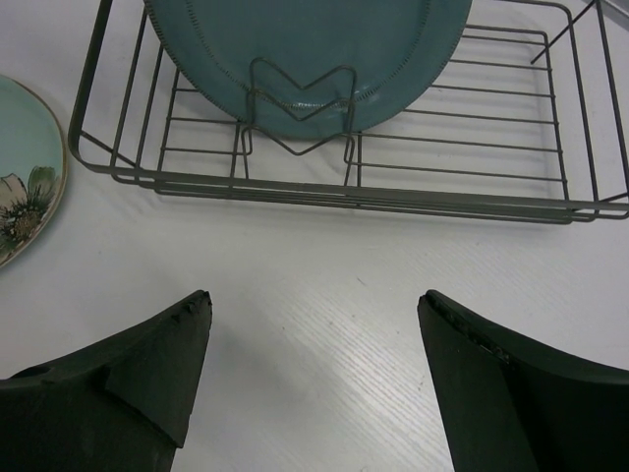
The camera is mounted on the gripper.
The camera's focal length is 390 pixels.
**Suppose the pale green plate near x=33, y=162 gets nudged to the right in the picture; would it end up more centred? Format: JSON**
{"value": "yes"}

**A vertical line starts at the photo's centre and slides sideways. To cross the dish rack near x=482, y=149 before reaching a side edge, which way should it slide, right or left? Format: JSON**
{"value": "right"}

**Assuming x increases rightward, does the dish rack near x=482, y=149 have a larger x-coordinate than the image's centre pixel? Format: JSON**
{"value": "yes"}

